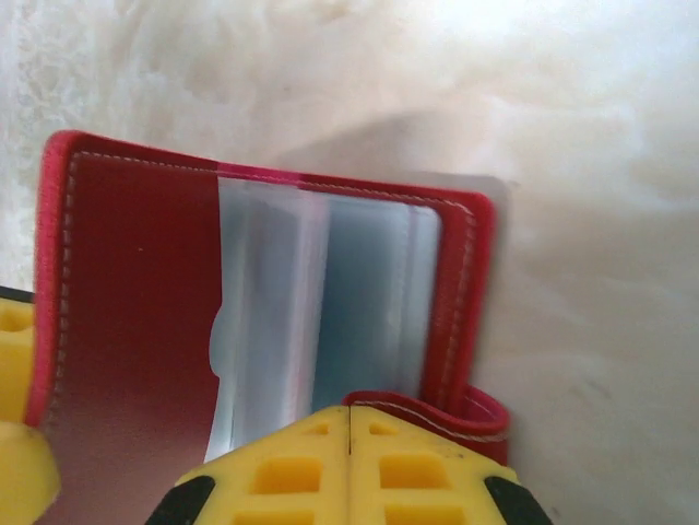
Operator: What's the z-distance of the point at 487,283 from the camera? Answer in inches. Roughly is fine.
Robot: Depth: 4 in.
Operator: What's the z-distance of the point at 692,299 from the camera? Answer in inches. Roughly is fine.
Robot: Depth: 3 in.
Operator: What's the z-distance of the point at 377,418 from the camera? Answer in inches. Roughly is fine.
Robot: Depth: 3 in.
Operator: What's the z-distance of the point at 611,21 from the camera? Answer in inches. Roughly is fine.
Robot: Depth: 3 in.
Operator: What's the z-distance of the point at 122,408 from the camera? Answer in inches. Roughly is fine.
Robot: Depth: 4 in.
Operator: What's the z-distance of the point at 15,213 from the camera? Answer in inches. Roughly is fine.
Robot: Depth: 15 in.
